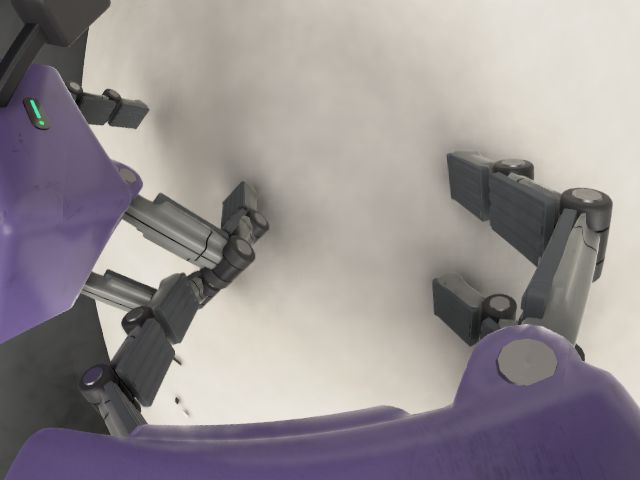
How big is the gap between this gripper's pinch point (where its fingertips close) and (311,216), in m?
0.04

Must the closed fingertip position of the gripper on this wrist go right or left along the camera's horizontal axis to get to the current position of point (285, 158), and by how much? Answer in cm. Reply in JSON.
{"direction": "left", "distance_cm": 1.9}

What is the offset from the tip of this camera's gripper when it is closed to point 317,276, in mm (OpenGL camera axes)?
(-1, -11, -43)

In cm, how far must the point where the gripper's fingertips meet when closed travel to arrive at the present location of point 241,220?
4.4

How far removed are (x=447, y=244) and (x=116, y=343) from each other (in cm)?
52.3

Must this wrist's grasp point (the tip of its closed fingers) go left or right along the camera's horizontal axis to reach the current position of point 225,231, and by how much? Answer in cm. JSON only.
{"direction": "left", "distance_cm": 4.1}

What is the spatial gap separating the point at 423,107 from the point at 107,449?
154mm

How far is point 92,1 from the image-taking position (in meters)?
0.07

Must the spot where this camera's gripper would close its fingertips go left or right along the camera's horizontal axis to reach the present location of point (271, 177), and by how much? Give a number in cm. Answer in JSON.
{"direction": "left", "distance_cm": 2.8}

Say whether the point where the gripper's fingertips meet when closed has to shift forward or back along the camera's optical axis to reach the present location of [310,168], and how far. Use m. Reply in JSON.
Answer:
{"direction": "forward", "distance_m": 0.026}

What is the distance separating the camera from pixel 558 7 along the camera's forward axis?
0.09 meters

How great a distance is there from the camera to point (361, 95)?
147 mm

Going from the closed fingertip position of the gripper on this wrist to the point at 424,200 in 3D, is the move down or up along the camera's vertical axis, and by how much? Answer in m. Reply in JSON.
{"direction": "up", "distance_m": 0.029}

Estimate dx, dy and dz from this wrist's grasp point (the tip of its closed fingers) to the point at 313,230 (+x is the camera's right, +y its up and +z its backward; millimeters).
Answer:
(-3, 16, -36)

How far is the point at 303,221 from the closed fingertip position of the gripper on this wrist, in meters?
0.04

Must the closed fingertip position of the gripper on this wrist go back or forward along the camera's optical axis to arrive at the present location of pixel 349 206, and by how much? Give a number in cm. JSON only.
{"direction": "forward", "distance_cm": 2.0}

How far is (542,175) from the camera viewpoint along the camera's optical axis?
0.375 feet

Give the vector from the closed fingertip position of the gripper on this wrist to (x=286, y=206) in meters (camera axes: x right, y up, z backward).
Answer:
(-0.019, 0.030, -0.042)

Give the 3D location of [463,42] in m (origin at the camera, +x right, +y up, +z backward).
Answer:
(0.062, 0.086, -0.115)

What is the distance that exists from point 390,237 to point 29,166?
0.498 ft
